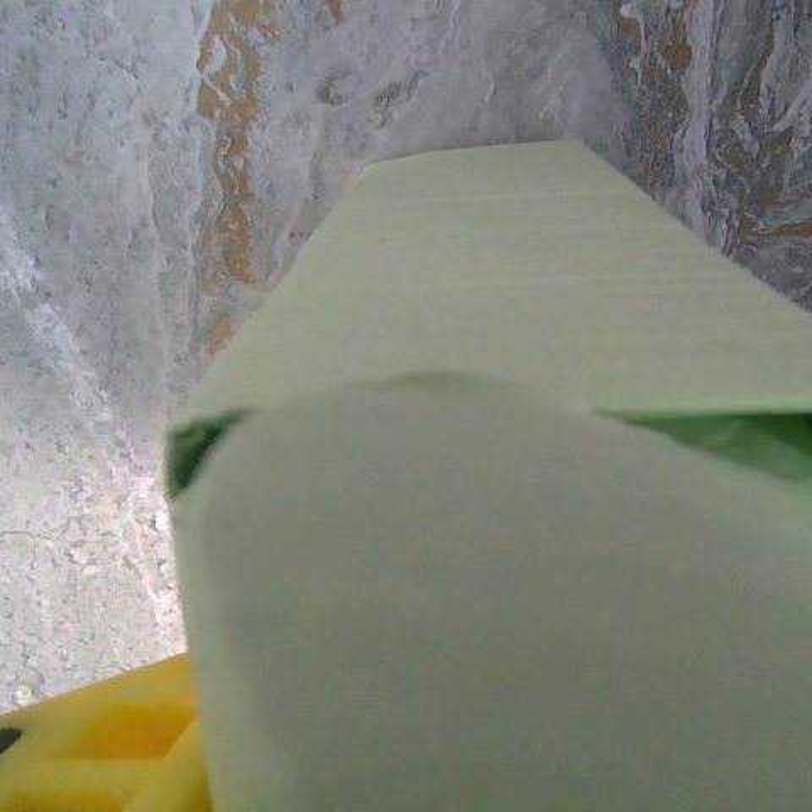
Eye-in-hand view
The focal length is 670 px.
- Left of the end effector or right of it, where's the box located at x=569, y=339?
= right
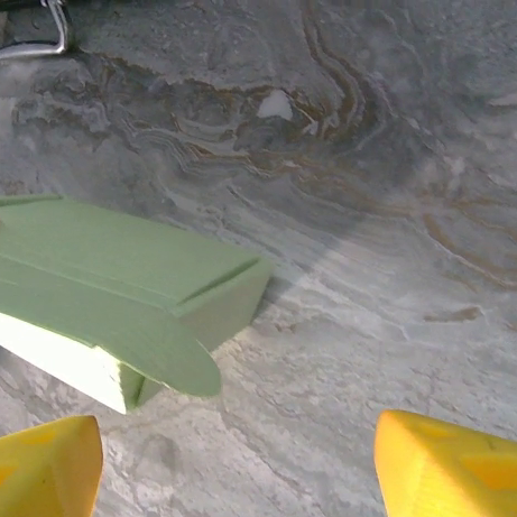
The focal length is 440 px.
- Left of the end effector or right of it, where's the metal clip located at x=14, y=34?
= left
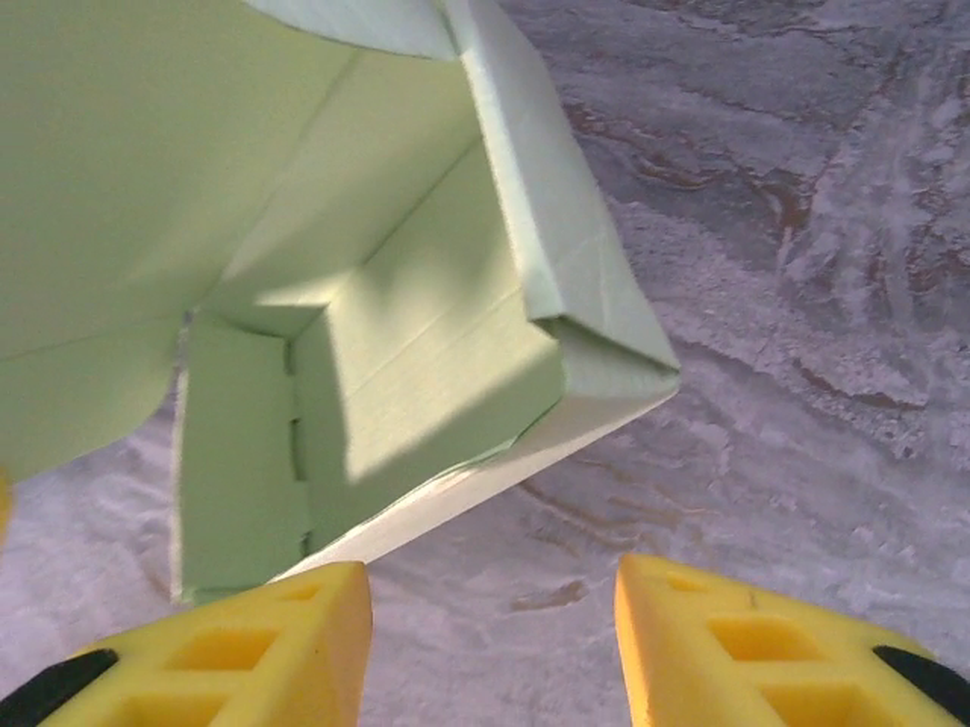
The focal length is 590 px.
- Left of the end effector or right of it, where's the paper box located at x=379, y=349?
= left
